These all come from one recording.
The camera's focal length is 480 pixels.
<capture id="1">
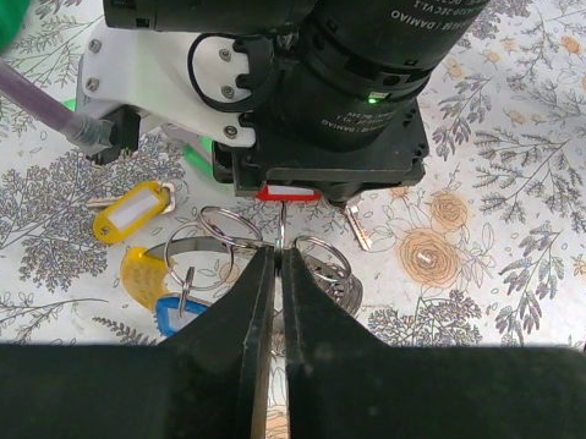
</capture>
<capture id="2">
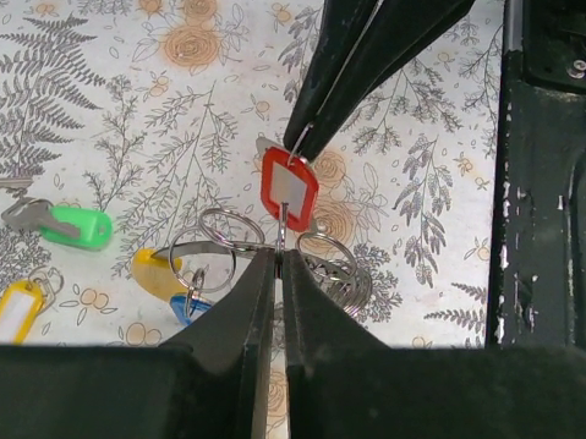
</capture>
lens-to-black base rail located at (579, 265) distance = 30 centimetres
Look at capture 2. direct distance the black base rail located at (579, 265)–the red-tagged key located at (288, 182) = 24 centimetres
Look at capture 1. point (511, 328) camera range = 29 centimetres
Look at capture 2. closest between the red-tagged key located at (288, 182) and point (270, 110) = the red-tagged key located at (288, 182)
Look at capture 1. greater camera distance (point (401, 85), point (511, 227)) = point (511, 227)
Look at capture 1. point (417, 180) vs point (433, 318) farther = point (433, 318)
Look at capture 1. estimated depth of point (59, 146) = 30 centimetres
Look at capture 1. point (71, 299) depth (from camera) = 26 centimetres
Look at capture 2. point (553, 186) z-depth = 32 centimetres
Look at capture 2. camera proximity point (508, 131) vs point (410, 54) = point (410, 54)
